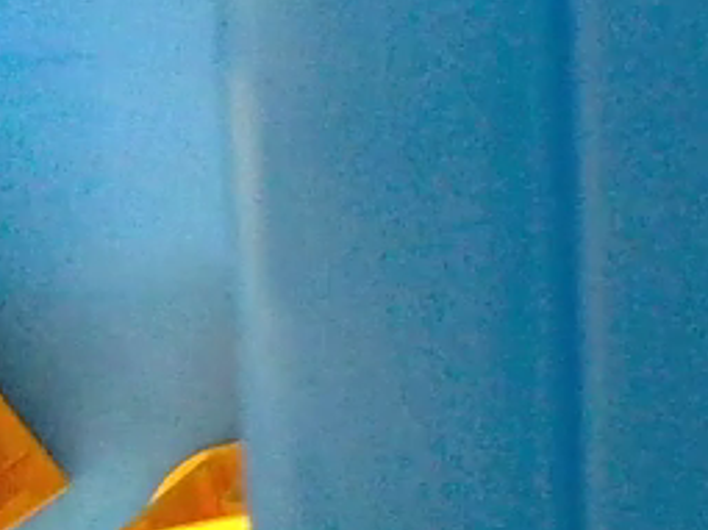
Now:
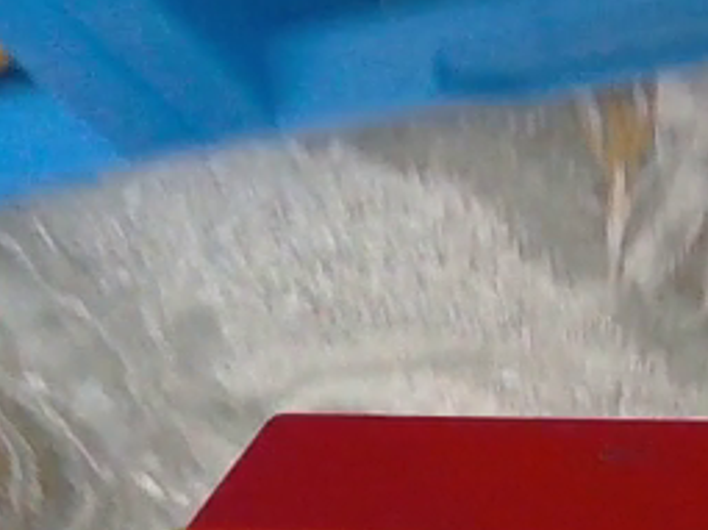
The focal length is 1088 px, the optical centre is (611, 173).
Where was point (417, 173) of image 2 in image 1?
out of view
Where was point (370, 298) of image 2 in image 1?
out of view
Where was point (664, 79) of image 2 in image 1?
out of view
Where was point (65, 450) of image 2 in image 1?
out of view
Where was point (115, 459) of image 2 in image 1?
out of view
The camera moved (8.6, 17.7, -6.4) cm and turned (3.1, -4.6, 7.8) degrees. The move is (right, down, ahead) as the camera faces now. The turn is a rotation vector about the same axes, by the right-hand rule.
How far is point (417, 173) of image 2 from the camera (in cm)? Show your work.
Same point in image 1: out of view, so can't triangulate
Estimated depth ≈ 22.0 cm
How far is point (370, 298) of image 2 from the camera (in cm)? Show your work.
Same point in image 1: out of view, so can't triangulate
Estimated depth ≈ 22.3 cm
